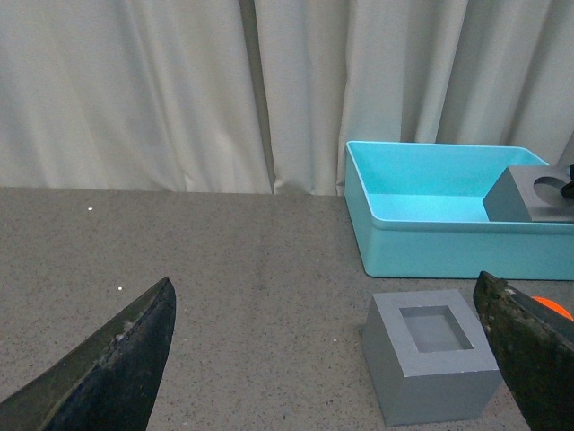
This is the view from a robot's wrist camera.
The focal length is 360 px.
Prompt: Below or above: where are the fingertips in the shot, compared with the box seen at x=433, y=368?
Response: Above

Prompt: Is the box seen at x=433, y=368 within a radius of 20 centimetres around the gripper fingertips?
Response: No

